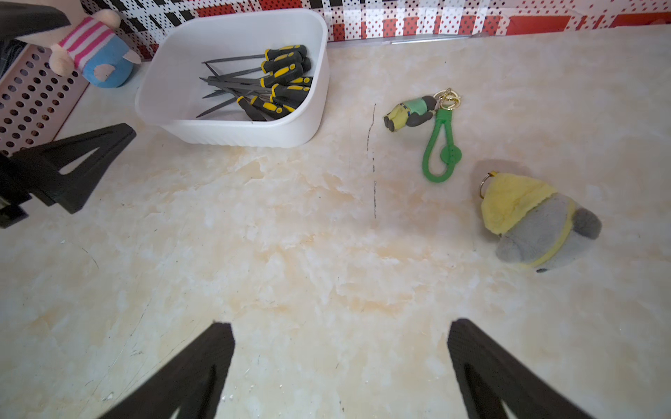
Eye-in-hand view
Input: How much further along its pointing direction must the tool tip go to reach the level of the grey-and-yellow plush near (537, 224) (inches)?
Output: Approximately 3.8 in.
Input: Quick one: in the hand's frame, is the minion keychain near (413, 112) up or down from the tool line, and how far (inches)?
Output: Up by 2.3 in.
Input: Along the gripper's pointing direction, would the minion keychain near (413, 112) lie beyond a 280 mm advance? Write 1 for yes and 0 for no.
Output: 0
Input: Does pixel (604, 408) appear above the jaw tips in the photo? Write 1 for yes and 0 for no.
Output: 0.
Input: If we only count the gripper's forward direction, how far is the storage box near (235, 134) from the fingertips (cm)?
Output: Approximately 23.0 cm.
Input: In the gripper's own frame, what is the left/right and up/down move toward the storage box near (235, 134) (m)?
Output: Left by 0.127 m, up by 0.033 m.
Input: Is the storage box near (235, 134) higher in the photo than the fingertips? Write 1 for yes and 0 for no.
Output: 1.
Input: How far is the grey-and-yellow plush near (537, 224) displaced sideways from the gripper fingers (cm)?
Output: Right by 15.5 cm.
